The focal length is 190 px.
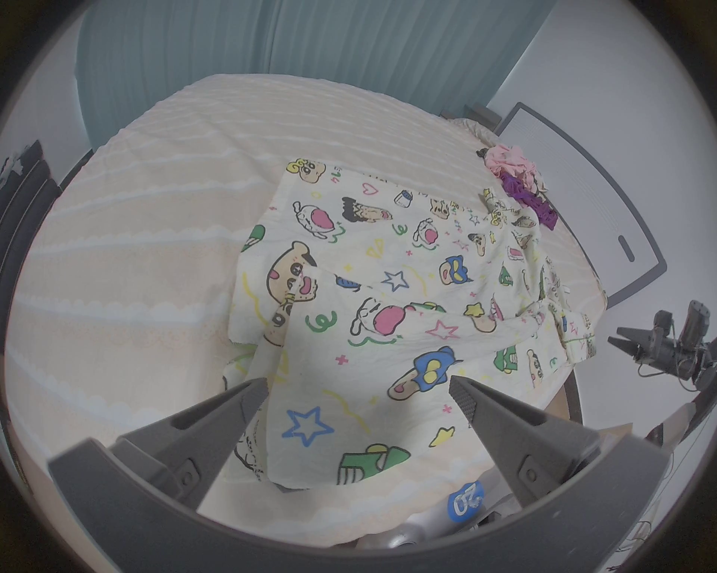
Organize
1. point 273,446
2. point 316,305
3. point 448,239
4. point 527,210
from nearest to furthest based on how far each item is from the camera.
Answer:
point 273,446 → point 316,305 → point 448,239 → point 527,210

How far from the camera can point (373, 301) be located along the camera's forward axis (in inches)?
6.17

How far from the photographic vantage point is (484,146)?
2.803 ft

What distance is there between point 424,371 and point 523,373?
14.7cm

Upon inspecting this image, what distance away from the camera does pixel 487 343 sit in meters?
0.152

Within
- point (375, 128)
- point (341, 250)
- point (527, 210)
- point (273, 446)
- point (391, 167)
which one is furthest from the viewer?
point (375, 128)

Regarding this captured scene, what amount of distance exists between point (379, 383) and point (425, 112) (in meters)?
1.351

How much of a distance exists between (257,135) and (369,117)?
37.1 centimetres

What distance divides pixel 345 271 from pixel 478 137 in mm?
1416

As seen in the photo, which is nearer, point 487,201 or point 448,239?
point 448,239

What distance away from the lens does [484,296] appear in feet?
0.648

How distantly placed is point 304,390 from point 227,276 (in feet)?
0.343

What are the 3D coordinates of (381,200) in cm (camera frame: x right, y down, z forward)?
(3.1, -11.4, 24.3)

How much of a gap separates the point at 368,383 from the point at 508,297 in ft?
0.787

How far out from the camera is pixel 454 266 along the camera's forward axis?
0.221 metres

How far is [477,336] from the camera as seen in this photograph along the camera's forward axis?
0.157m

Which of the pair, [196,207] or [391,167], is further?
[391,167]

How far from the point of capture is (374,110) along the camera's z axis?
51.6 centimetres

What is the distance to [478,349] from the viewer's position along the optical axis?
0.148 metres

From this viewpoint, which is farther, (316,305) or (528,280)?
(528,280)

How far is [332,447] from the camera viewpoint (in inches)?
3.54

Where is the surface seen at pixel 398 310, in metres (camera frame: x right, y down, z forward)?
(0.033, 0.020, 0.157)

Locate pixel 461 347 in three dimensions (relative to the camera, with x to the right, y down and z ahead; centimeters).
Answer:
(8.8, 5.2, 14.8)
